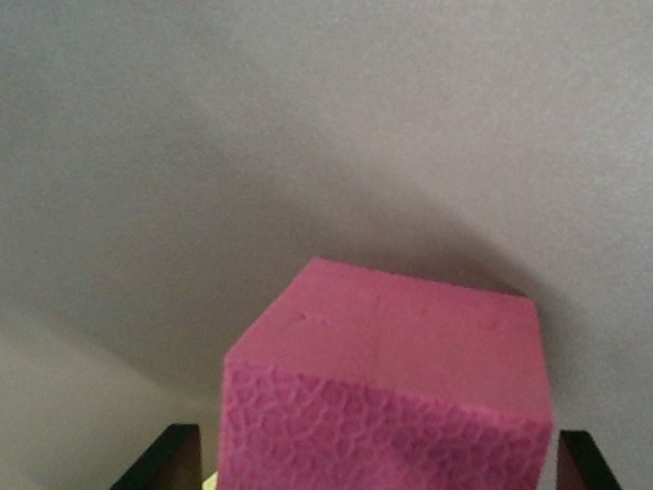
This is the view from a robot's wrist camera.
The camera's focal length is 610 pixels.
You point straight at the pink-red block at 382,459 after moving 0.4 cm to the right and 2.5 cm up.
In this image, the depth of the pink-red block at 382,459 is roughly 11.0 cm.
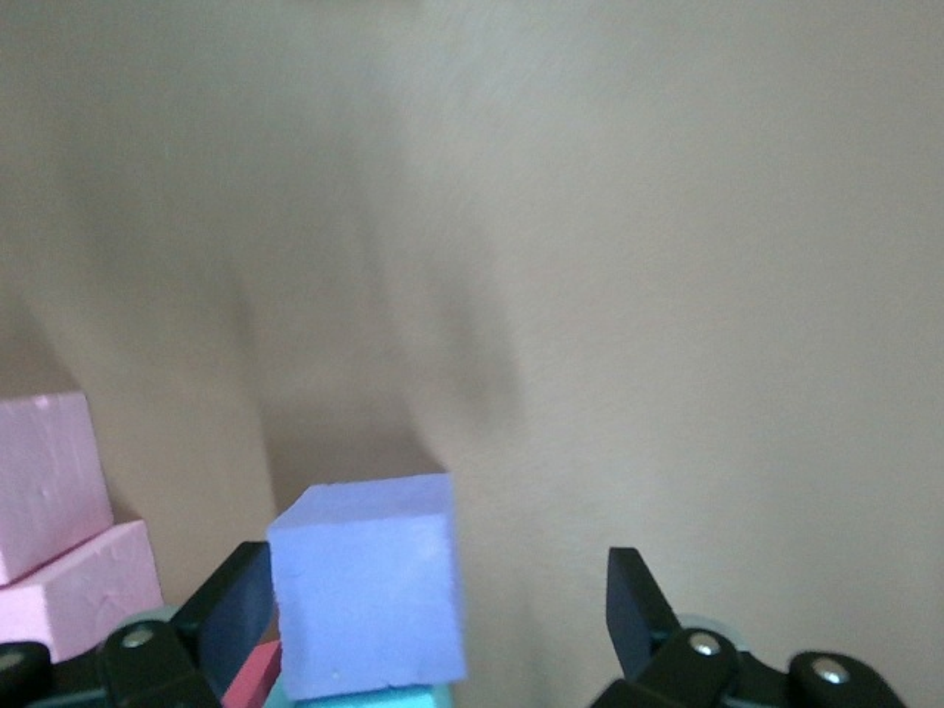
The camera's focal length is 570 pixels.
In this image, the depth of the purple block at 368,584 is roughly 15.6 cm.
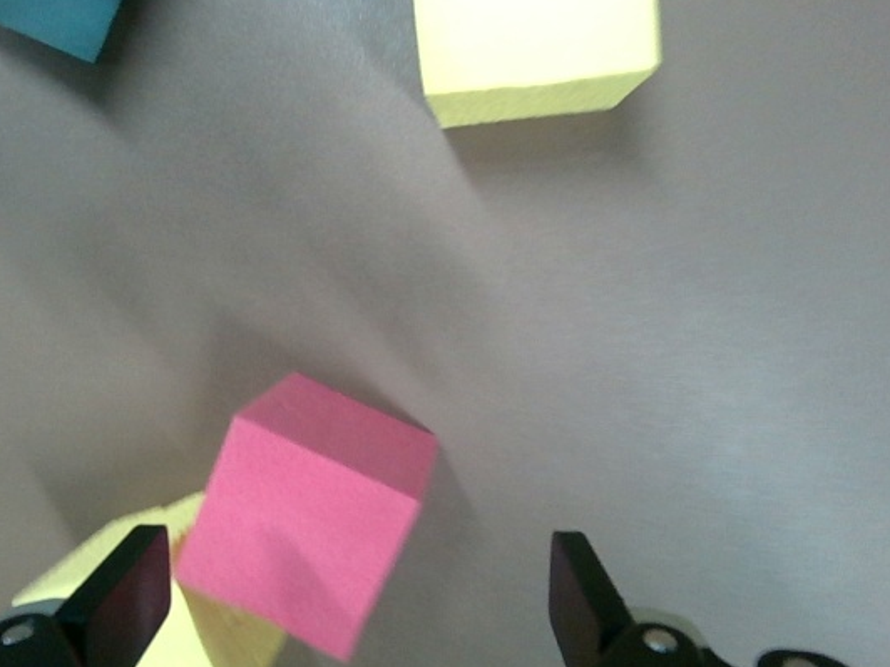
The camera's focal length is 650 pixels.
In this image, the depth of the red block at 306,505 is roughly 19.0 cm.
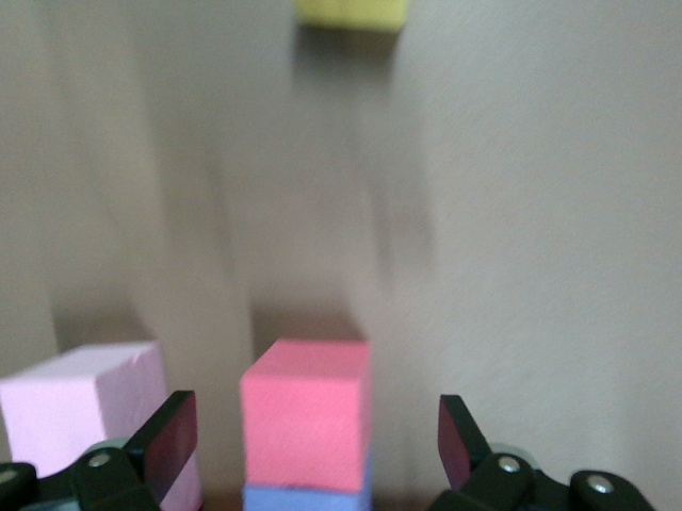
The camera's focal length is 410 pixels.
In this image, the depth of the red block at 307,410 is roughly 18.7 cm.
